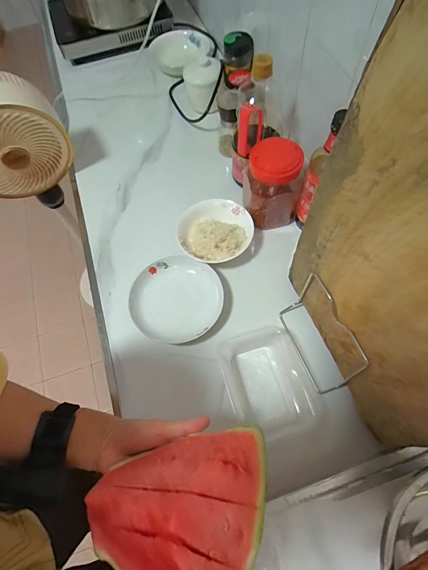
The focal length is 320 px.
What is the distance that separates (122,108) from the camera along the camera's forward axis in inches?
33.67

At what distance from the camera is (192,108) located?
2.556 ft

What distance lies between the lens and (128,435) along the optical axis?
1.223 feet

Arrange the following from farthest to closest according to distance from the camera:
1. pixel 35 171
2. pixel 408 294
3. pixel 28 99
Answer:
pixel 35 171 > pixel 28 99 > pixel 408 294

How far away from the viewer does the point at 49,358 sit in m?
1.30

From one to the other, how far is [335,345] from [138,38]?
981 mm

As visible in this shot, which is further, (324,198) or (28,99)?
(28,99)

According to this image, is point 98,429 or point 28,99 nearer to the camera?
point 98,429

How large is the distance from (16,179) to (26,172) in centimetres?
3.0

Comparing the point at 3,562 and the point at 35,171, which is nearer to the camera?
the point at 3,562

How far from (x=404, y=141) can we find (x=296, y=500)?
402 millimetres

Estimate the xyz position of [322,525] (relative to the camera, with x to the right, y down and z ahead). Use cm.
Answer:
(12.8, 28.4, 37.7)

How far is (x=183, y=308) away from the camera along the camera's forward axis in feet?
1.93

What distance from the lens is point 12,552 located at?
0.35 meters

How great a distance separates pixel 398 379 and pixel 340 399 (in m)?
0.16

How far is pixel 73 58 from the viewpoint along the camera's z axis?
2.965 ft

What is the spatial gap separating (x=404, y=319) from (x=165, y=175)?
25.65 inches

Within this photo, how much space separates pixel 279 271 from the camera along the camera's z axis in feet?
2.02

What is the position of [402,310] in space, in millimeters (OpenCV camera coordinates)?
(202, 28, 342)

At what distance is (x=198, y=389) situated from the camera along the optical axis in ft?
1.79

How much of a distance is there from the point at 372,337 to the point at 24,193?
779 millimetres

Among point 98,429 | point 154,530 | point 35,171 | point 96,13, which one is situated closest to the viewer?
point 154,530

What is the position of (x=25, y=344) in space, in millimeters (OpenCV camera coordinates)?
(-784, 246, 1328)
